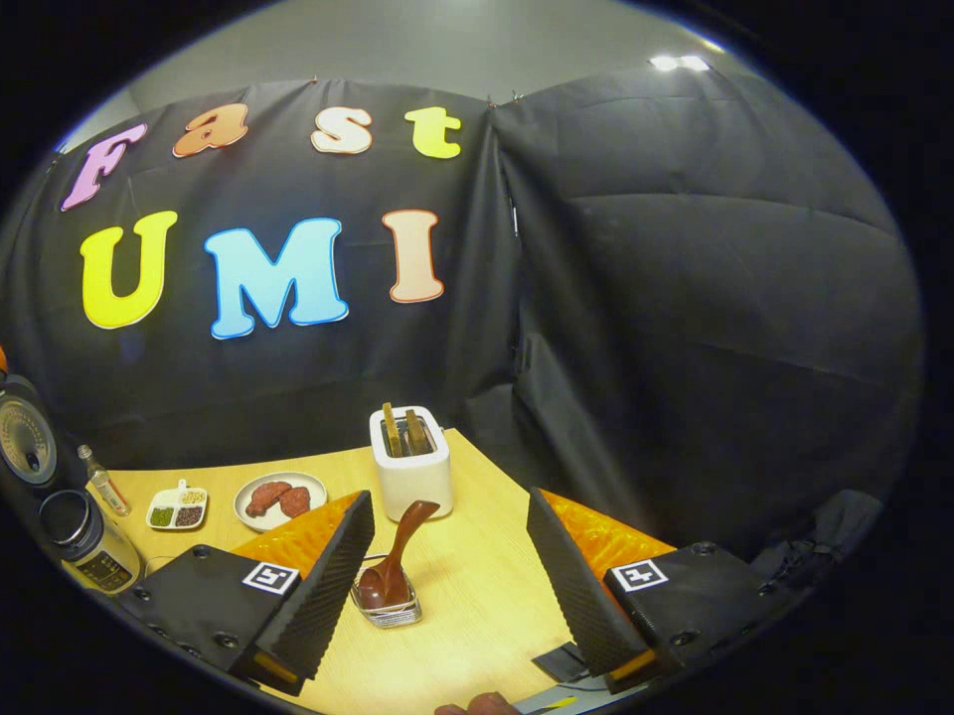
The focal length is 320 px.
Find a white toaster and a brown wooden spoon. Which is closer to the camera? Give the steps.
White toaster: at (410, 466), depth ≈ 47.4 cm
Brown wooden spoon: at (399, 549), depth ≈ 31.4 cm
Compare the depths: 31.4 < 47.4
Closer to the camera: brown wooden spoon
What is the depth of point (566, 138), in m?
0.713
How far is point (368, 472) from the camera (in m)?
0.664
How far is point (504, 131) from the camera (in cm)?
91.6
